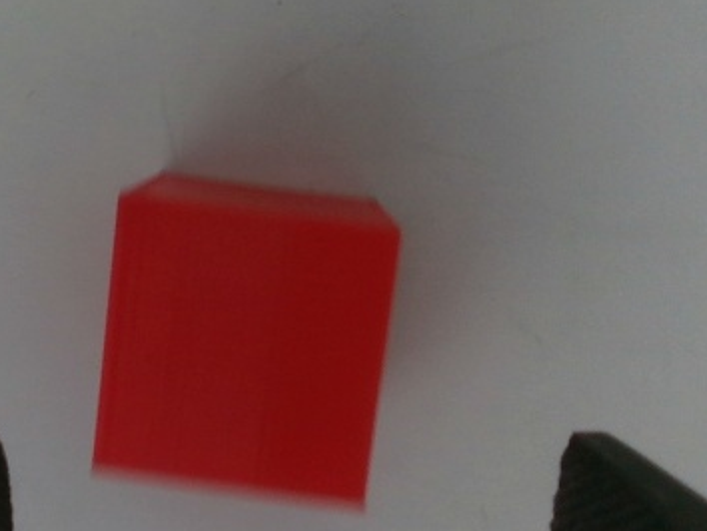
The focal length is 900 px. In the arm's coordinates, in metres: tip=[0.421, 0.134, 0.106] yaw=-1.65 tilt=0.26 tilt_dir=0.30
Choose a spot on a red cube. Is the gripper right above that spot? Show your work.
Red cube: at (248, 340)
Where the gripper would land: (293, 399)
Gap right in the picture ≈ -0.008 m
Gap up in the picture ≈ 0.011 m
Picture right, in the arm's axes = (cos(yaw), sin(yaw)) = (cos(-1.65), sin(-1.65)) = (-0.079, -0.997)
Picture up, in the arm's axes = (-sin(yaw), cos(yaw)) = (0.997, -0.079)
Move = gap right × picture right + gap up × picture up = -0.008 × (-0.079, -0.997) + 0.011 × (0.997, -0.079) = (0.012, 0.007) m
Goal = tip + move = (0.421, 0.134) + (0.012, 0.007) = (0.433, 0.141) m
Length of the move = √(0.012² + 0.007²) = 0.014 m
Lined up (within 0.02 m)? 0.014 < 0.02, so yes
